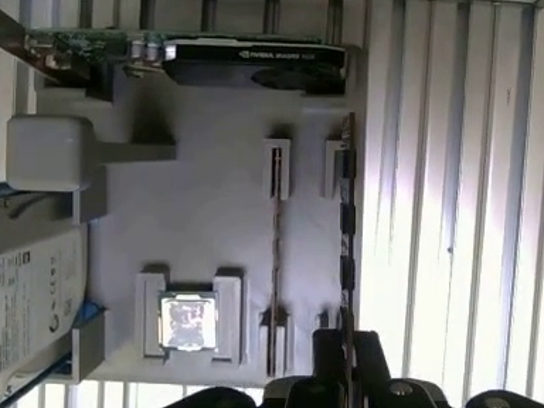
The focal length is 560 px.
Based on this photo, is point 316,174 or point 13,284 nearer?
point 13,284

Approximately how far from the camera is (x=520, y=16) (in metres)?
0.328

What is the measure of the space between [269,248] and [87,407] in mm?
162

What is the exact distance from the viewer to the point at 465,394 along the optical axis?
0.358m

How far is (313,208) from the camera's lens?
347mm

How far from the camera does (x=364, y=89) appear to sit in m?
0.339

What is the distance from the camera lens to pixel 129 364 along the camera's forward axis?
368 mm

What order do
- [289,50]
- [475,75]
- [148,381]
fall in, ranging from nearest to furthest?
[289,50]
[475,75]
[148,381]

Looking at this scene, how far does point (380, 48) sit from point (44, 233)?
0.220 meters

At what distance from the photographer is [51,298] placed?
317mm

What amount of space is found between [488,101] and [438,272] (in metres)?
0.111

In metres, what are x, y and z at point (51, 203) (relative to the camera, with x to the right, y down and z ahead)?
(-0.121, -0.001, 0.315)

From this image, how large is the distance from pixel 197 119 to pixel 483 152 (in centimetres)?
17.9

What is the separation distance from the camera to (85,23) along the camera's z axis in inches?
13.93

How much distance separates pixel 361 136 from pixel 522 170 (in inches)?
4.05

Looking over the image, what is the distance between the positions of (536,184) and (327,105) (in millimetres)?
140

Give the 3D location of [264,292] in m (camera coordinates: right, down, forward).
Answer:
(-0.004, 0.055, 0.355)

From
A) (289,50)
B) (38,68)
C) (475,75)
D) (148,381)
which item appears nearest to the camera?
(289,50)

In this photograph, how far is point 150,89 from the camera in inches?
13.65

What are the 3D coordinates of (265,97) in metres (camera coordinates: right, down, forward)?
(-0.004, -0.066, 0.342)

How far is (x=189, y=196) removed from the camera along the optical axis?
0.352m

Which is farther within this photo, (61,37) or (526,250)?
(526,250)

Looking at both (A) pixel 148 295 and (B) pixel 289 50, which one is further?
(A) pixel 148 295
